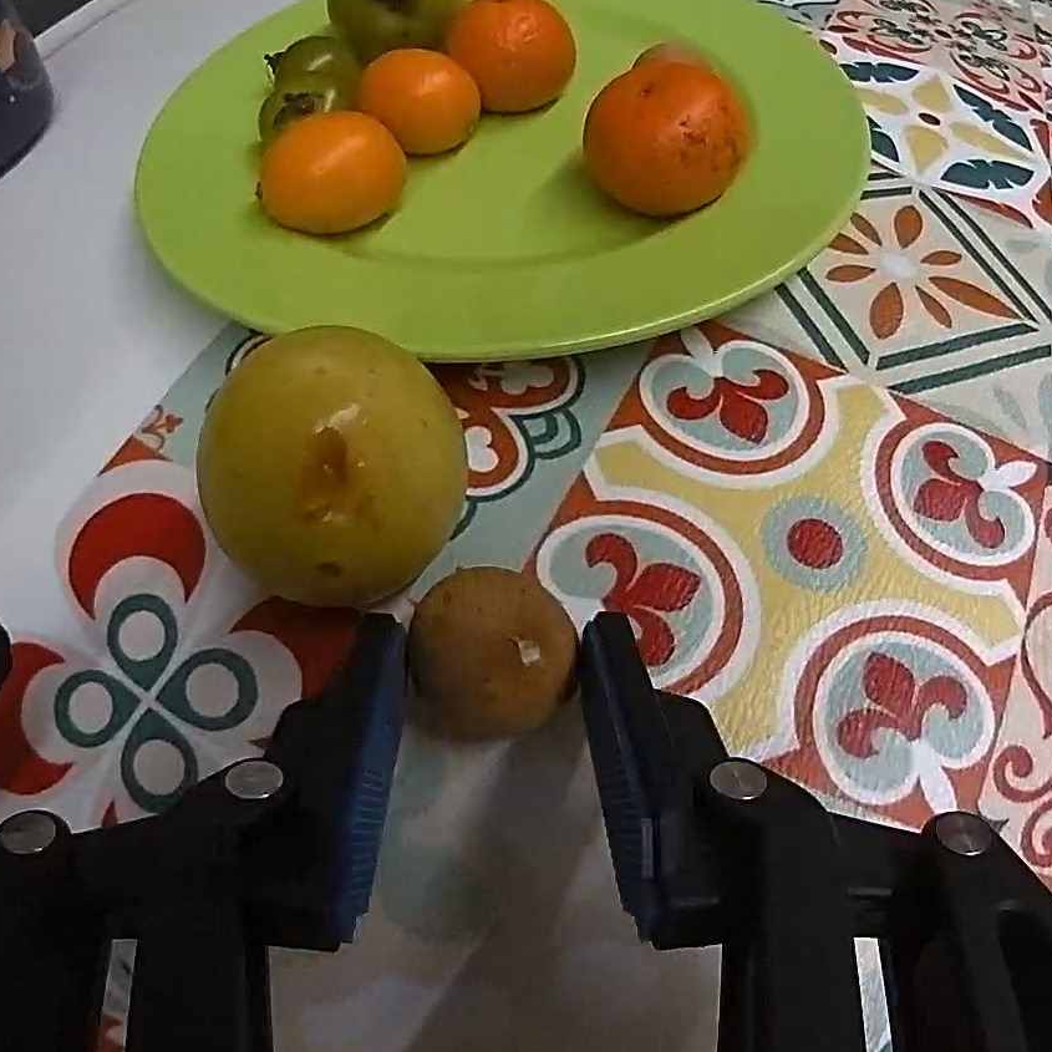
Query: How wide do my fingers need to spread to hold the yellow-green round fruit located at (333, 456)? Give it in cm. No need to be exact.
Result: The true width of the yellow-green round fruit located at (333, 456) is 5 centimetres.
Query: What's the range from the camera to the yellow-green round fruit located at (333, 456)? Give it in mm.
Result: The camera is separated from the yellow-green round fruit located at (333, 456) by 112 millimetres.
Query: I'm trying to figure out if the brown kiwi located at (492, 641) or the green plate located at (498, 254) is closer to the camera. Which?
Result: Of the brown kiwi located at (492, 641) and the green plate located at (498, 254), the lower depth value goes to the brown kiwi.
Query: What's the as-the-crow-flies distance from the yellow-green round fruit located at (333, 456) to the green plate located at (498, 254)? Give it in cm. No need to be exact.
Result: distance from the yellow-green round fruit located at (333, 456) to the green plate located at (498, 254) is roughly 9 centimetres
